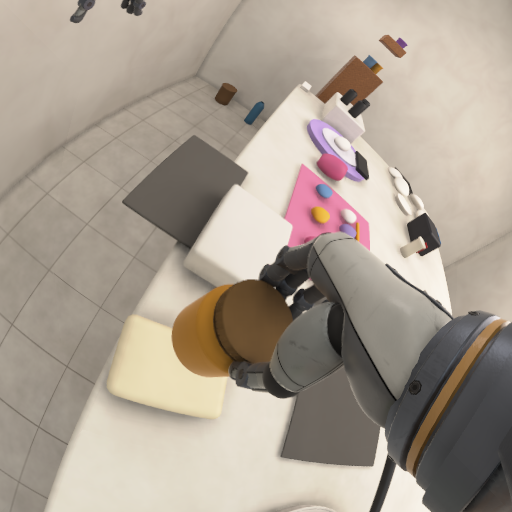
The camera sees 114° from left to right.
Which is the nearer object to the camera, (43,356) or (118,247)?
(43,356)

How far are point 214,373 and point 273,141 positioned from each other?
2.669 feet

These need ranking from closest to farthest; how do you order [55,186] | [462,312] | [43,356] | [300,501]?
[300,501] → [43,356] → [55,186] → [462,312]

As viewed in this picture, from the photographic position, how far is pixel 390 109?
194.2 centimetres

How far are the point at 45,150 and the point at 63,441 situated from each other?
1402 millimetres

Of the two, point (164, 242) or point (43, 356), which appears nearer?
point (43, 356)

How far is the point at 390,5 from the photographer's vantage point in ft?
3.92

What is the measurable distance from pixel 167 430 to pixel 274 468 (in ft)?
0.70

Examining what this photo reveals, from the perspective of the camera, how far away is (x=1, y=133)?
1.959 feet

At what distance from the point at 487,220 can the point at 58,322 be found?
4.10 meters

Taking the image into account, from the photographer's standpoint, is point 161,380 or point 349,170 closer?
point 161,380

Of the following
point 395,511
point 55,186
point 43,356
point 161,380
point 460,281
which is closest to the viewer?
point 161,380

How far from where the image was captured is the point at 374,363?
0.07 m

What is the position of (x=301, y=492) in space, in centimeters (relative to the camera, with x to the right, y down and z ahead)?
(9.0, 46.7, 34.9)

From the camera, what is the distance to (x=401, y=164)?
7.595 ft

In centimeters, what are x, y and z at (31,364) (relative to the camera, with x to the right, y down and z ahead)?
(-88.5, 42.8, 67.2)

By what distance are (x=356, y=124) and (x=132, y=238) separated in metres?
1.31

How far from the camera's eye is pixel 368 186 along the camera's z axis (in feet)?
3.83

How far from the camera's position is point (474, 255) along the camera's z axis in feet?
8.76

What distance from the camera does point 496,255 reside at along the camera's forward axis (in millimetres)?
2324

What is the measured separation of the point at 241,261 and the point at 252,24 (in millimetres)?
2479

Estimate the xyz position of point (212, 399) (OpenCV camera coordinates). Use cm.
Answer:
(-6.2, 20.4, 32.3)

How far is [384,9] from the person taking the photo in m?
1.25
